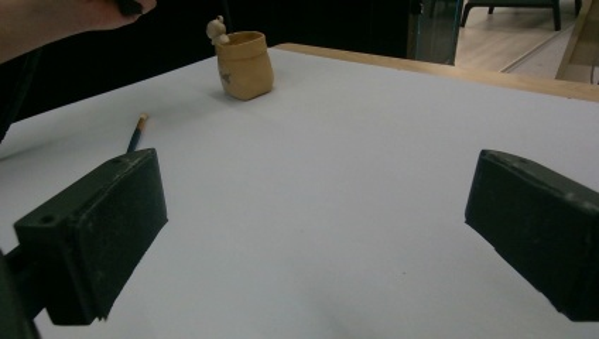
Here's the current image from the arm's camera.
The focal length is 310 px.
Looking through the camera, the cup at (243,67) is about 40.7 cm away.
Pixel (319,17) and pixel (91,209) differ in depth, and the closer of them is pixel (91,209).
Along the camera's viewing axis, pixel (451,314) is 15.7 cm out.
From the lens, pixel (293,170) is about 28.4 cm away.
